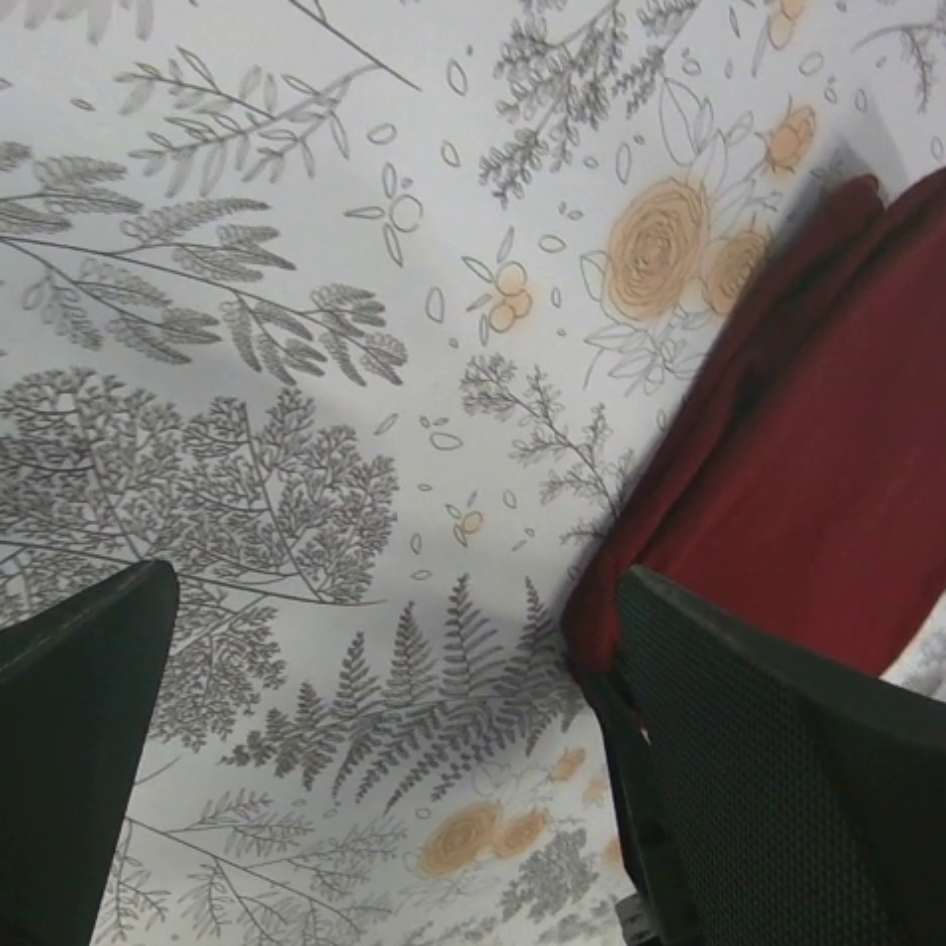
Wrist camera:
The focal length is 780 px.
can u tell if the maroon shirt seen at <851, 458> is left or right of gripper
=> right
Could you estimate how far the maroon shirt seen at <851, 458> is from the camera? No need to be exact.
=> approx. 0.29 m
